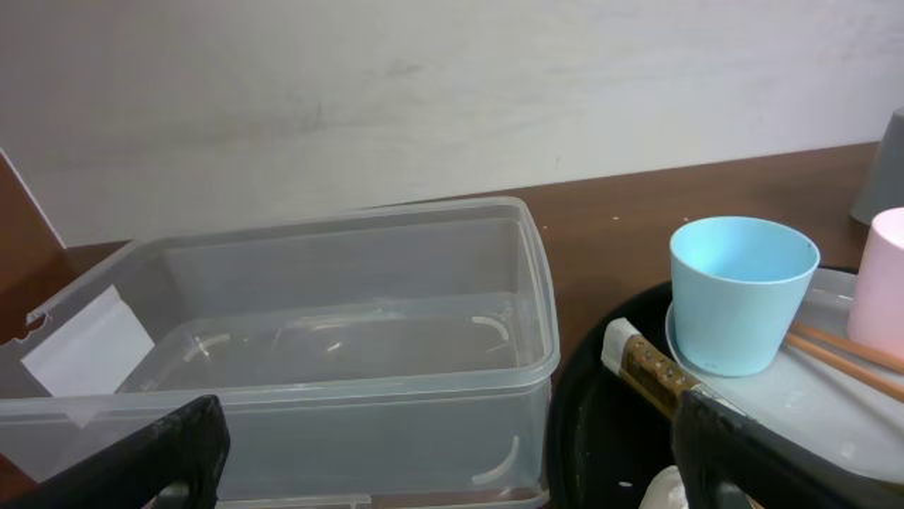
<question>How far does the pink cup at pixel (877,310) sit from the gripper fingertips in cm?</question>
<answer>31.4 centimeters</answer>
<question>Under 60 centimeters from my fingertips to the light blue cup at pixel (745,260)?</question>
<answer>Yes</answer>
